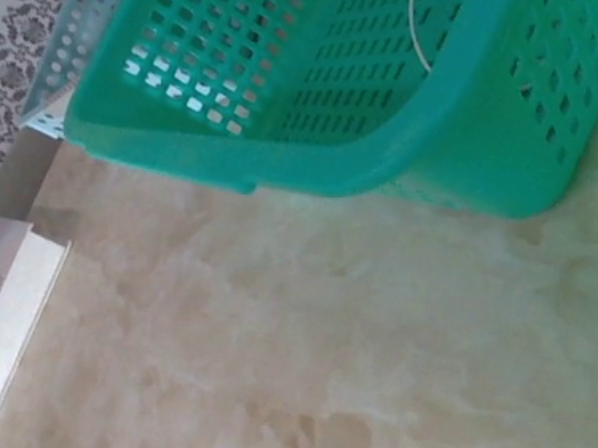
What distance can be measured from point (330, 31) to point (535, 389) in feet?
0.786

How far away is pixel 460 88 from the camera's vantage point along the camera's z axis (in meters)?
0.135

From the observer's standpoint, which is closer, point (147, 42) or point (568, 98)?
point (568, 98)

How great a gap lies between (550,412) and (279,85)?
24.2 centimetres

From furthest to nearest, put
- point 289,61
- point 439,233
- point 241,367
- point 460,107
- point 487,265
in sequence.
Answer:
point 289,61, point 241,367, point 439,233, point 487,265, point 460,107

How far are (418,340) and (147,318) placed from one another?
0.203m

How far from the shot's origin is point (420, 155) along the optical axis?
14.0 centimetres

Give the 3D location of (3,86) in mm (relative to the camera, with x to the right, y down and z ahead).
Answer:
(-338, -158, 691)

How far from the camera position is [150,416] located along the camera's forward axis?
341mm

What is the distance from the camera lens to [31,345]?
50.0 centimetres

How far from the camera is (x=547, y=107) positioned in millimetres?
195

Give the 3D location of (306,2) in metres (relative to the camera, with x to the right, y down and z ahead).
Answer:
(0.004, -0.132, 0.382)

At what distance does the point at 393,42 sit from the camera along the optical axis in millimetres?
326

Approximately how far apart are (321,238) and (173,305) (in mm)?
117

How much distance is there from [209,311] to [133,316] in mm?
84

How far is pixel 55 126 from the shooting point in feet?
1.656

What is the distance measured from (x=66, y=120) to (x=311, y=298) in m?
0.159

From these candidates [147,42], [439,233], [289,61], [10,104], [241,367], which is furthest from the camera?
[10,104]

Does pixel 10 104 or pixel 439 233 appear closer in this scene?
pixel 439 233

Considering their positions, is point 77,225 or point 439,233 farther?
point 77,225

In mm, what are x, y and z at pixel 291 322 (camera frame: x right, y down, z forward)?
(-4, 47, 296)

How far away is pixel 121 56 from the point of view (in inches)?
13.25

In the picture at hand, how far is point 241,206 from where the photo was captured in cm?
36.8
